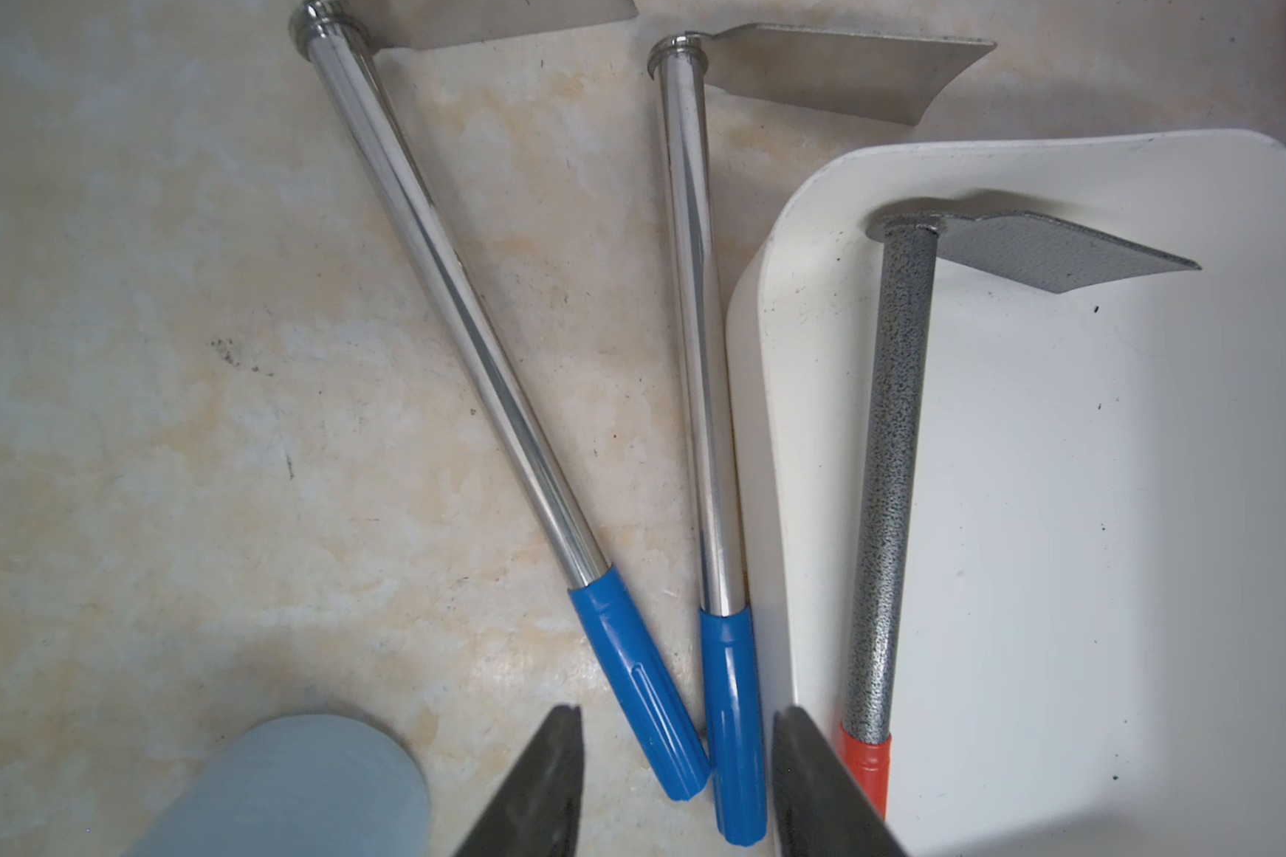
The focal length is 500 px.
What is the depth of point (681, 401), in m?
0.246
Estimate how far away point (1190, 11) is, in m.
0.275
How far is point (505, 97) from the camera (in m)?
0.226
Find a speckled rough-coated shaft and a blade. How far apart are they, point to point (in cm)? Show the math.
Speckled rough-coated shaft: at (909, 240), depth ~ 20.8 cm
Blade: at (418, 9), depth ~ 19.9 cm
Offset in the image plane ~ 21.9 cm
Depth offset = 20.8 - 19.9 = 0.9 cm
Total distance = sqrt(offset in the image plane**2 + depth offset**2) = sqrt(21.9**2 + 0.9**2) = 21.9 cm
